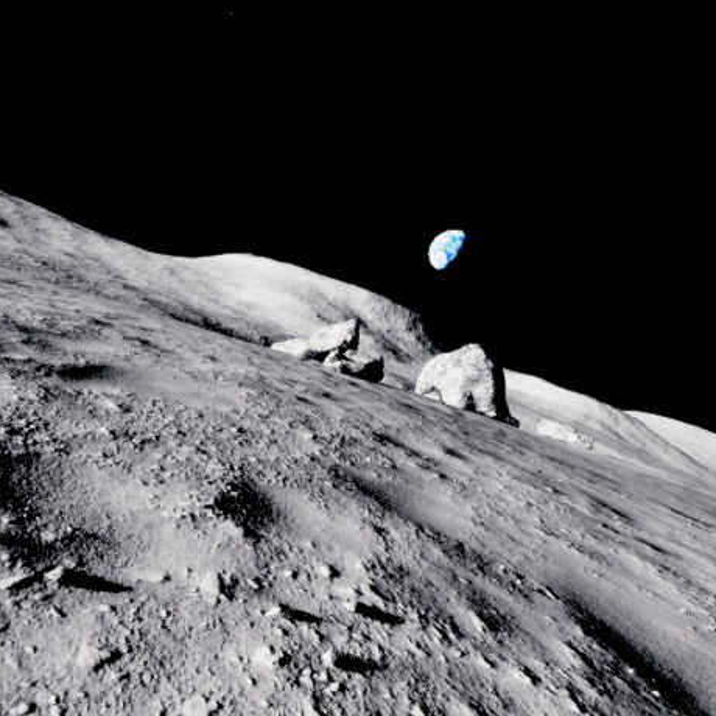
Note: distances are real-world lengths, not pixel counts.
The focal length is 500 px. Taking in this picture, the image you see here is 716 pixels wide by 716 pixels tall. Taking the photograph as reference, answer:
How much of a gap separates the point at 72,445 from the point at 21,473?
455 mm

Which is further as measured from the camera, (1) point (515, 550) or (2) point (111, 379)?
(2) point (111, 379)

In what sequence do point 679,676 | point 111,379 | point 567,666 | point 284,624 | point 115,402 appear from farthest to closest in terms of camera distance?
point 111,379
point 115,402
point 679,676
point 567,666
point 284,624

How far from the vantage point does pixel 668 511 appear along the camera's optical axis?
294 inches

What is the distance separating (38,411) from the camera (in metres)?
2.73

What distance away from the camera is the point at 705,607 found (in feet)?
10.7

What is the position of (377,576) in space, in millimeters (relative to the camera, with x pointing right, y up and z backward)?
(86, -979, -2137)

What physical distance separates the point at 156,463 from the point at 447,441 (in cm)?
500

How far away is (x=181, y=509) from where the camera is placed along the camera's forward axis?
7.03 ft

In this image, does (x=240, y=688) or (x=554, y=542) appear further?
(x=554, y=542)

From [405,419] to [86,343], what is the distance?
4625 millimetres

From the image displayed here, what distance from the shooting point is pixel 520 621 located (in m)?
2.17

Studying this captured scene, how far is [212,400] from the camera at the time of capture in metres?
4.50

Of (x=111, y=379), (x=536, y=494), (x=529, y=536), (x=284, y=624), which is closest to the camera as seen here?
(x=284, y=624)

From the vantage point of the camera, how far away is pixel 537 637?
2078mm

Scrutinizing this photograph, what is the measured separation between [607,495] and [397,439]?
3368 millimetres

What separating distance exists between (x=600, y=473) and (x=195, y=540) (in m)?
10.2

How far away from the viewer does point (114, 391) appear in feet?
12.1

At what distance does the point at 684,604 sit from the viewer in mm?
3194

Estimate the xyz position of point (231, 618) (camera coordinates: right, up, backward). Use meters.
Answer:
(-0.40, -0.83, -1.51)

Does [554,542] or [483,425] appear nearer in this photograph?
[554,542]

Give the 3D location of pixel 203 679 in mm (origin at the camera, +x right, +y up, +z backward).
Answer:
(-402, -840, -1235)

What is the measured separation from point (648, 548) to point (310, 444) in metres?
3.23
